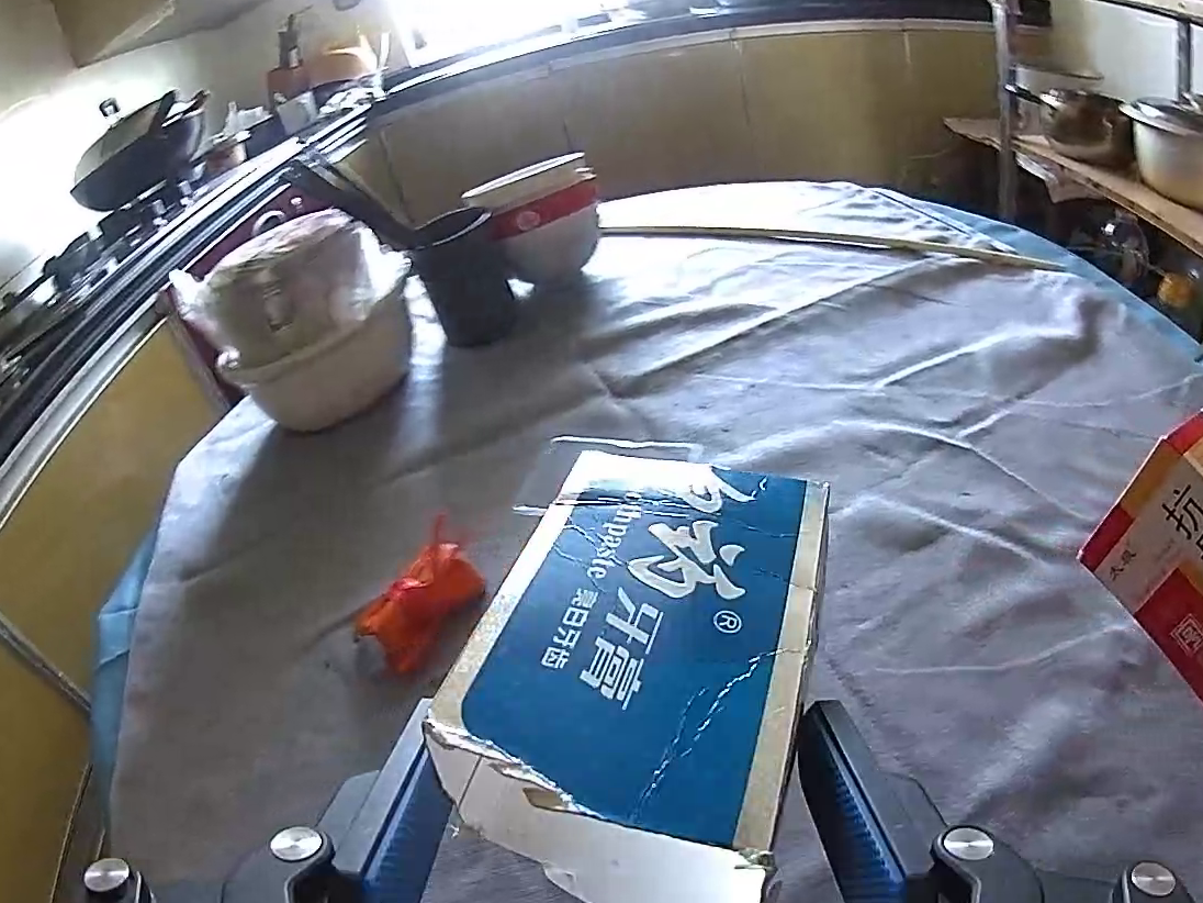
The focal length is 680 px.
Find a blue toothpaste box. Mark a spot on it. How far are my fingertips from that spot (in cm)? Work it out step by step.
Where the fingertips would meet: at (623, 716), depth ≈ 13.1 cm
Blue toothpaste box: at (610, 725), depth ≈ 9.4 cm
Ahead = object depth - fingertip depth = 9.4 - 13.1 = -3.7 cm
Right of the fingertips ≈ -0.2 cm
Down from the fingertips ≈ -0.8 cm
Distance = √(ahead² + right² + down²) = √((-3.7)² + (-0.2)² + (-0.8)²) = 3.8 cm
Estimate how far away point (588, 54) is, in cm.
122.2
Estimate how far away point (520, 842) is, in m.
0.090
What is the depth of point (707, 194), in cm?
69.6
